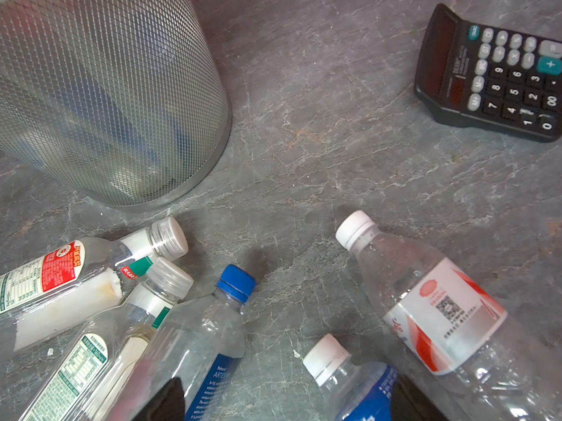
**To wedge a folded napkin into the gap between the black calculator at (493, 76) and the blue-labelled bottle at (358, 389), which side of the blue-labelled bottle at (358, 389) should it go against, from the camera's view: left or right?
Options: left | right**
right

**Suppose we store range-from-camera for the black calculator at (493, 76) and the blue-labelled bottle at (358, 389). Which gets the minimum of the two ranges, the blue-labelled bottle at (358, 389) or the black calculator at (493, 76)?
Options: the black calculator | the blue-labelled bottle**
the blue-labelled bottle

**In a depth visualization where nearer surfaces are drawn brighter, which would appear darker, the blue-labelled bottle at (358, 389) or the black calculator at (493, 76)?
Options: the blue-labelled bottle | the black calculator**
the black calculator

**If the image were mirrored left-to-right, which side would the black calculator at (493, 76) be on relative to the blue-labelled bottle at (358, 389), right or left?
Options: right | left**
left

